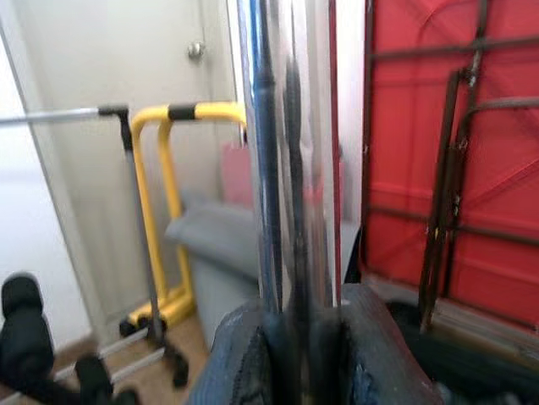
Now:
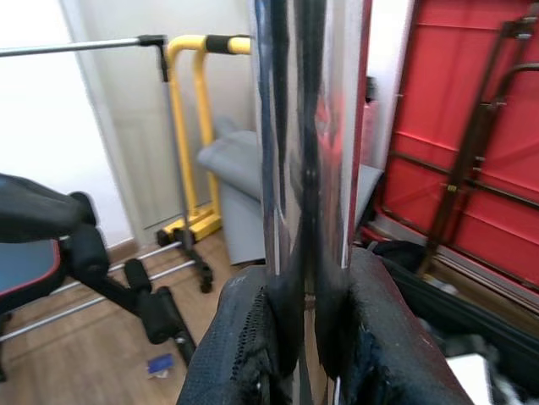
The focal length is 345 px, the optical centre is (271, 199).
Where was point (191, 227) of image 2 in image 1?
[160, 311]
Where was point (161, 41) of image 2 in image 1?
[122, 111]
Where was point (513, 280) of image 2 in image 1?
[520, 329]
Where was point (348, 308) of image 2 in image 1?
on the gripper
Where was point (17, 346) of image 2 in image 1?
out of view
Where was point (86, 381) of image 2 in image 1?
out of view
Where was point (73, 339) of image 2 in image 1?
out of view
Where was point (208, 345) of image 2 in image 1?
on the gripper
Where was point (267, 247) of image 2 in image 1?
on the gripper
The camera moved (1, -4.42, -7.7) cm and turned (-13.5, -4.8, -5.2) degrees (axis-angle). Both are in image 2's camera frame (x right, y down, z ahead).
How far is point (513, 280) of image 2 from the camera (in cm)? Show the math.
In image 1: (520, 329)
Lens distortion: small
Corrected for the turn = (520, 329) rotated by (13.5, 4.8, 5.2) degrees = (538, 270)
Disparity in x = 538 - 513 = 25 px
Pixels from centre = 538 - 271 = 267 px
Depth = (focal length * move right - pixels from centre * move ahead) / disparity = (345 * 1 - 267 * (-7.7)) / 25 = (345 - (-2055.9)) / 25 = 2400.9 / 25 = 96.0 cm
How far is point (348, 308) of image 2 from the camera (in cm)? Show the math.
In image 1: it moves with the camera, so can't triangulate
Depth by eye ≈ 7.3 cm
